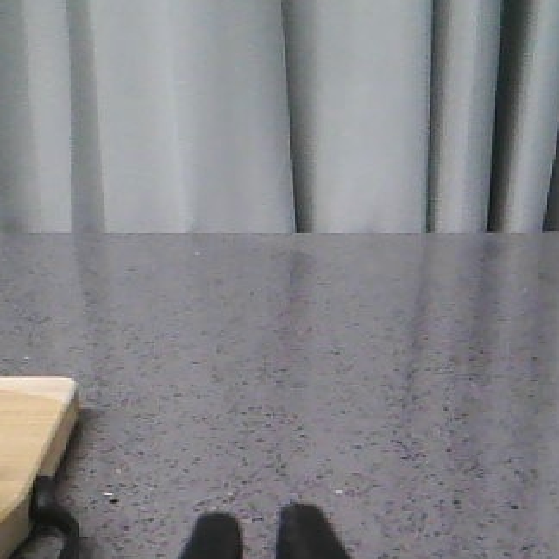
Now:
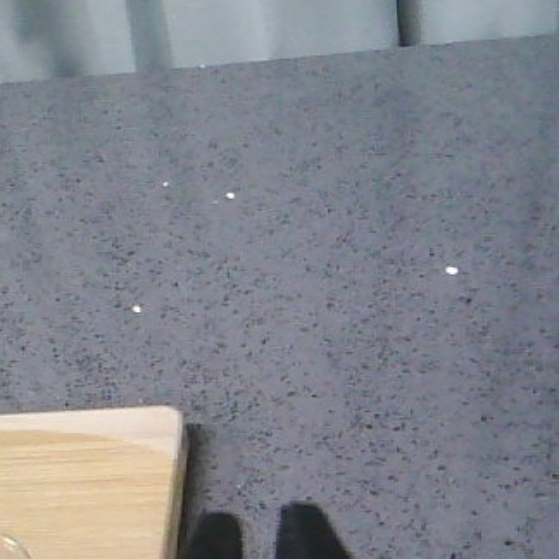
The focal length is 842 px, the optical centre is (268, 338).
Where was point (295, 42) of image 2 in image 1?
[210, 220]
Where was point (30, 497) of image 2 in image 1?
out of view
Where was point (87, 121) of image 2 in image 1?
[22, 253]
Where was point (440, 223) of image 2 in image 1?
[319, 316]
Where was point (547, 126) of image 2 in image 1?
[411, 275]
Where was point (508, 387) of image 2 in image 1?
[366, 397]
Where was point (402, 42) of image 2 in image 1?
[298, 229]
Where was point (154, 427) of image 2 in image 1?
[50, 386]
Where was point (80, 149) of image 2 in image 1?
[13, 266]
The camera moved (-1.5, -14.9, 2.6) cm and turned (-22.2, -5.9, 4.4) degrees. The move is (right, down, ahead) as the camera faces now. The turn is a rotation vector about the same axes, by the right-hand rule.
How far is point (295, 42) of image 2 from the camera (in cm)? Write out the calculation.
In image 1: (210, 220)
Lens distortion: small
With the camera's turn undone = (210, 220) rotated by (22.2, 5.9, -4.4) degrees = (272, -148)
Shift in y = -148 − 42 = -190 px
Pixels from centre = -148 − 338 = -486 px
Depth = (focal length × move down − pixels from centre × move ahead) ÷ shift = (842 × (-14.9) − (-486) × 2.6) ÷ (-190) = (-12545.8 − (-1263.6)) ÷ (-190) = -11282.2 ÷ (-190) = 59.4 cm
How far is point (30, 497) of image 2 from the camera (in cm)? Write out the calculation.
In image 1: out of view, so can't triangulate
Estimated depth ≈ 30.9 cm
